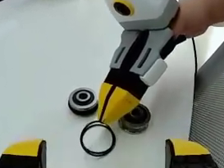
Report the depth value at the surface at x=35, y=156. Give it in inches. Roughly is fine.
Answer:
3in.
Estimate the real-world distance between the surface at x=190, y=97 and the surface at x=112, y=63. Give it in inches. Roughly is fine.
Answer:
6in.
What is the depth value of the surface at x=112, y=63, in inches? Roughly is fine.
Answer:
9in.
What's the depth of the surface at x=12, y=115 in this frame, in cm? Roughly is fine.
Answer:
23cm.
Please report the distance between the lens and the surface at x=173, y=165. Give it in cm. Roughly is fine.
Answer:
8cm.
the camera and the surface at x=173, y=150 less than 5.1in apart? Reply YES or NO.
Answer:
YES.
